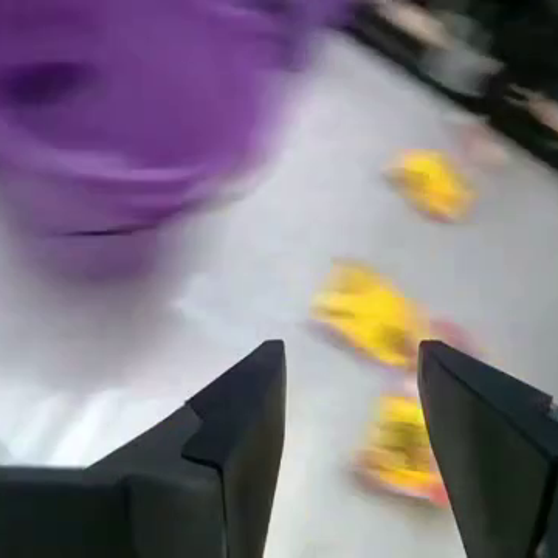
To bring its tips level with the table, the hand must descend 21 centimetres.
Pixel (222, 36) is 13 centimetres above the table.
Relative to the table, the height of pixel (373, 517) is 0 centimetres.
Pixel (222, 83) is 11 centimetres above the table.
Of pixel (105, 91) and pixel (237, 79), pixel (237, 79) is higher.
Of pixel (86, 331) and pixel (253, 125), pixel (253, 125) is higher.
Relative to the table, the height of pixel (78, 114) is 4 centimetres.
